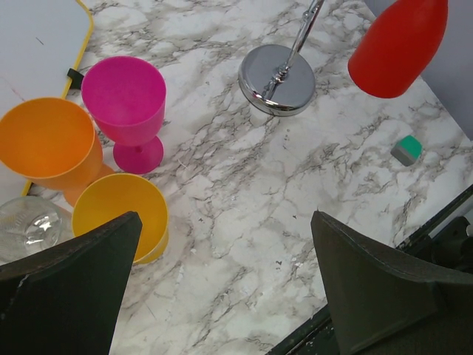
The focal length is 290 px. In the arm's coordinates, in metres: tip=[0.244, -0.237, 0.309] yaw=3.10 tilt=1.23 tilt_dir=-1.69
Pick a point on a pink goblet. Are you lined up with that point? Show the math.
Pink goblet: at (127, 100)
Spot straight below the gripper: (187, 261)
Error right in the image ~ -0.090 m
Error up in the image ~ 0.178 m
Image right, in the arm's axes = (cos(yaw), sin(yaw)) = (cos(3.10), sin(3.10)) = (-0.999, 0.042)
Image up, in the arm's axes = (-sin(yaw), cos(yaw)) = (-0.042, -0.999)
Move = error right * image right + error up * image up = -0.090 * (-0.999, 0.042) + 0.178 * (-0.042, -0.999) = (0.082, -0.182) m
New position = tip + move = (0.244, -0.237) + (0.082, -0.182) = (0.326, -0.419) m
Distance to move = sqrt(0.082**2 + (-0.182)**2) = 0.200 m
Lined up (within 0.02 m)? 0.200 >= 0.02, so no
